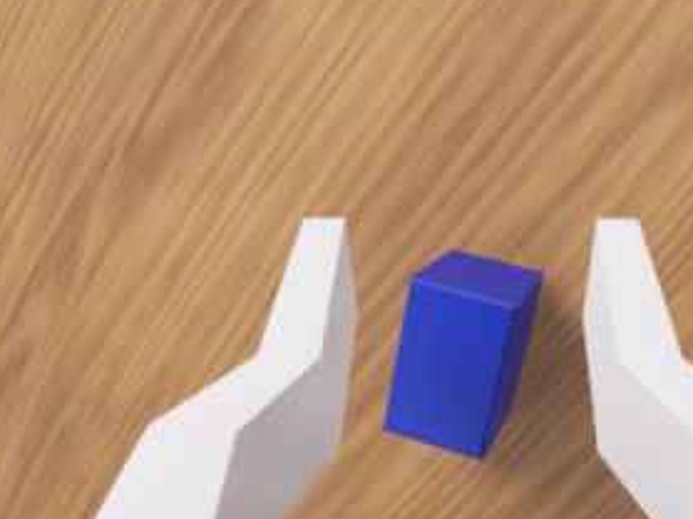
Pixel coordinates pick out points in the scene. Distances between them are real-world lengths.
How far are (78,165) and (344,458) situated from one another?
0.10m

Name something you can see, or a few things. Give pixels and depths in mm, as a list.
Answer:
- block (460, 351): 144 mm

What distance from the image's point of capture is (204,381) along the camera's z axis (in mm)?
204

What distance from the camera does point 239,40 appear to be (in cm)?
18.2

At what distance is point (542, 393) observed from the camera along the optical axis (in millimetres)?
170

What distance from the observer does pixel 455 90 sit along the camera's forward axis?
0.17 m

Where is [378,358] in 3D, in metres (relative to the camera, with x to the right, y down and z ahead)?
(0.007, 0.022, 0.184)

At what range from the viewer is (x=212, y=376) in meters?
0.20

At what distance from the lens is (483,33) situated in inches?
6.32

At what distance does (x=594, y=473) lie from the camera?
169 millimetres

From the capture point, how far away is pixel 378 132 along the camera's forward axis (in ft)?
0.57

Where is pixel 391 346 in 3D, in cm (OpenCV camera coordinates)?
(1.0, 1.9, 18.2)
